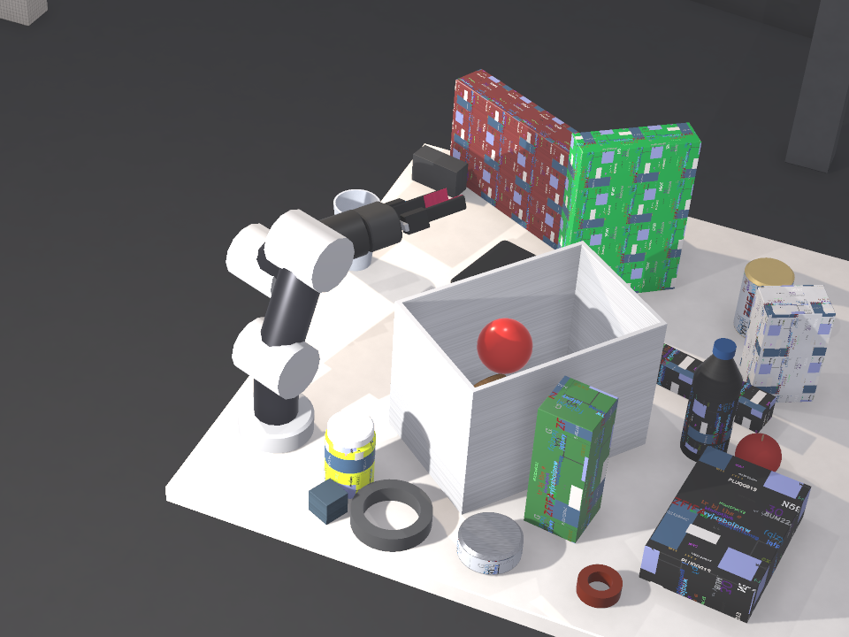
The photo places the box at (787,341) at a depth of 2.46 metres.
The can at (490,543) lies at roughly 2.25 metres from the camera.
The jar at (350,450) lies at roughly 2.28 metres from the camera.
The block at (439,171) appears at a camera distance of 2.86 metres.
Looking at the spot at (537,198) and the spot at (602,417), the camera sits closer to the spot at (602,417).
